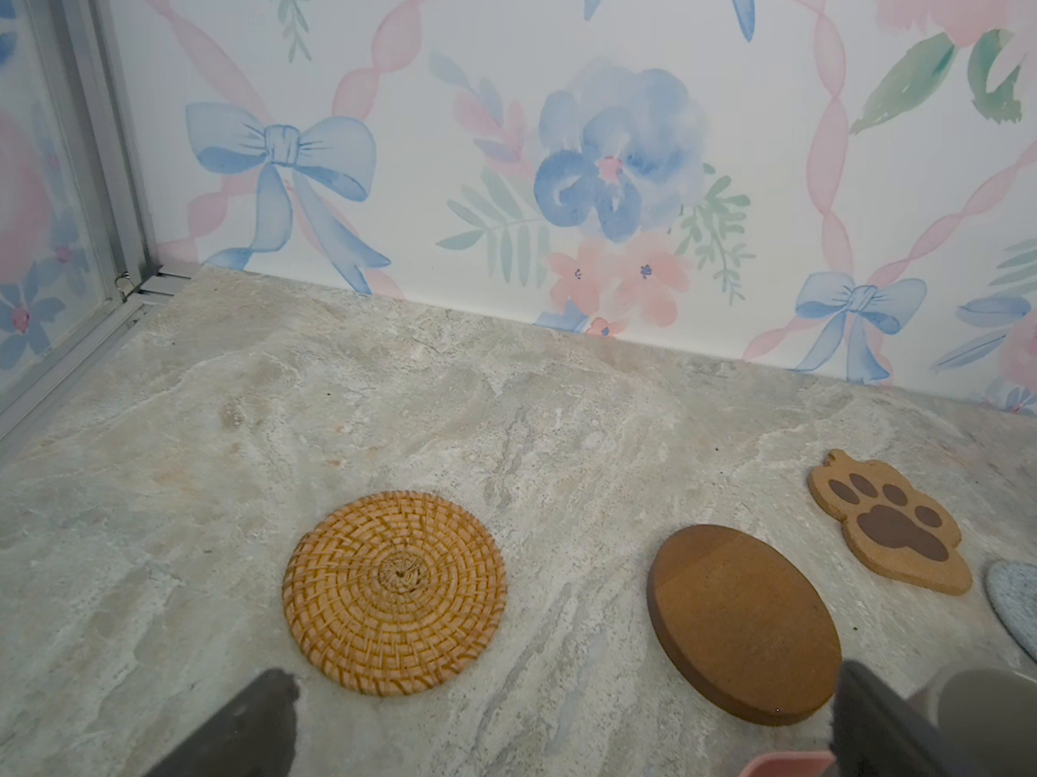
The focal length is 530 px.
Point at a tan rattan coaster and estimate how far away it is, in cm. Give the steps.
Position in the image: (396, 592)
Edges: (332, 513), (459, 671)
Size in pixels = sqrt((459 - 332)^2 + (671 - 513)^2) = 203 px
True size ≈ 10.5 cm
Depth = focal length * true size / size in pixels = 530 * 10.5 / 203 = 27.4 cm
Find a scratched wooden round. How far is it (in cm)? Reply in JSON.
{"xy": [740, 618], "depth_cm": 28.9}
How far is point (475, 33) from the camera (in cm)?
39.8
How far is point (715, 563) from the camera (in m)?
0.316
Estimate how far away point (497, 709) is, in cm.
23.6
